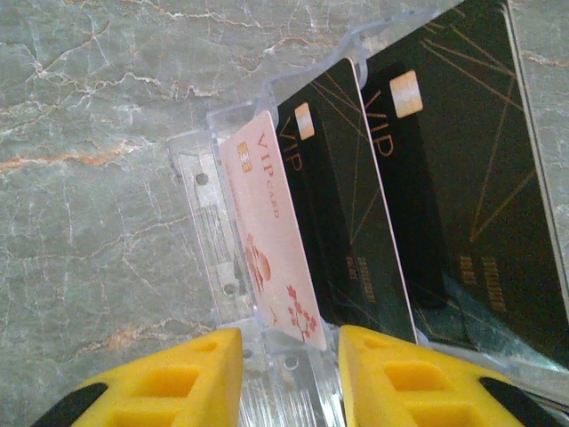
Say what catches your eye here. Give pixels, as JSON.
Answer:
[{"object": "clear stand", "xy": [206, 222]}, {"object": "pink credit card", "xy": [271, 231]}]

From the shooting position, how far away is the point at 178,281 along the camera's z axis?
0.622ft

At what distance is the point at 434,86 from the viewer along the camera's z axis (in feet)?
0.26

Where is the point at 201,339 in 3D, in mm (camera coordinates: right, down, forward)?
(-21, 31, 83)

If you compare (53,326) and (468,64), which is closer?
(468,64)

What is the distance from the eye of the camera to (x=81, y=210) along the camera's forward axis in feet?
0.61

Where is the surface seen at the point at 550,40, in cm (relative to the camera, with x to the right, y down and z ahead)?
(14.3, -9.3, 18.8)

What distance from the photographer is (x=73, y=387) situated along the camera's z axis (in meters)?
0.19

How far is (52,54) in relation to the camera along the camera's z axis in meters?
0.18

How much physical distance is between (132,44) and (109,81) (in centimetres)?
2.3

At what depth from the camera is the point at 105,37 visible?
0.18m

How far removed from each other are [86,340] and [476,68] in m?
0.22

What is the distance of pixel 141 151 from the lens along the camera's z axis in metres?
0.19

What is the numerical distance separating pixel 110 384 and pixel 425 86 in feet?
0.30

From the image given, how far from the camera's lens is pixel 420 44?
0.260 feet

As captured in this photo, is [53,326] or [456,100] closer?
[456,100]
